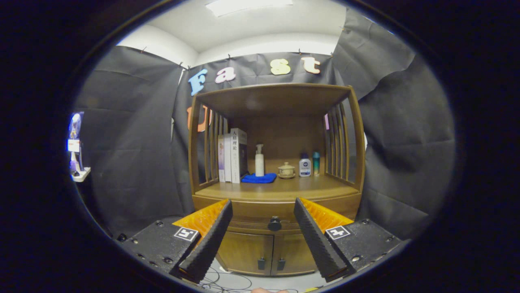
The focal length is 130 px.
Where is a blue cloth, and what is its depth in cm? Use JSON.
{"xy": [268, 178], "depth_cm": 55.3}
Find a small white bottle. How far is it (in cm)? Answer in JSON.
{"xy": [304, 164], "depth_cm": 63.6}
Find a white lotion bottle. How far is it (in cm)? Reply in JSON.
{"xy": [258, 157], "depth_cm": 65.4}
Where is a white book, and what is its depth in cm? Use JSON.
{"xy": [228, 134], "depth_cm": 55.4}
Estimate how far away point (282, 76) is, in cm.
99.6
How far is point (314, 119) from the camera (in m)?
0.667
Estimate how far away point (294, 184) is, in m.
0.500
